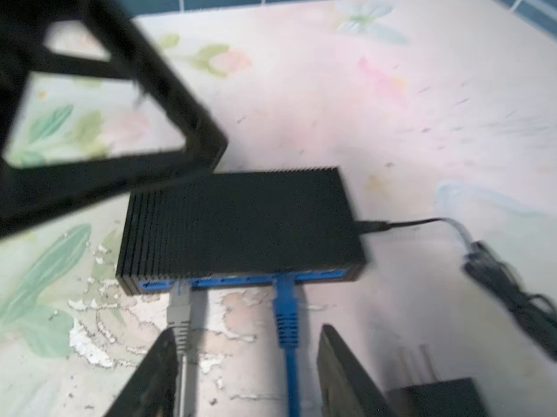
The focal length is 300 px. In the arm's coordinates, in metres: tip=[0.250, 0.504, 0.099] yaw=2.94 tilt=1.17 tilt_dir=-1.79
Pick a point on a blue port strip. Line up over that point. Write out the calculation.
Blue port strip: pixel (314, 275)
Spot straight below the gripper: (235, 382)
Gap right in the picture ≈ 0.046 m
Gap up in the picture ≈ 0.047 m
Picture right, in the arm's axes = (cos(yaw), sin(yaw)) = (cos(2.94), sin(2.94)) = (-0.980, 0.200)
Picture up, in the arm's axes = (-sin(yaw), cos(yaw)) = (-0.200, -0.980)
Move = gap right · picture right + gap up · picture up = 0.046 · (-0.980, 0.200) + 0.047 · (-0.200, -0.980) = (-0.054, -0.037) m
New position = tip + move = (0.250, 0.504) + (-0.054, -0.037) = (0.196, 0.467) m
Distance to move = √((-0.054)² + (-0.037)²) = 0.065 m
Already lined up (within 0.02 m)? 0.065 ≥ 0.02, so no
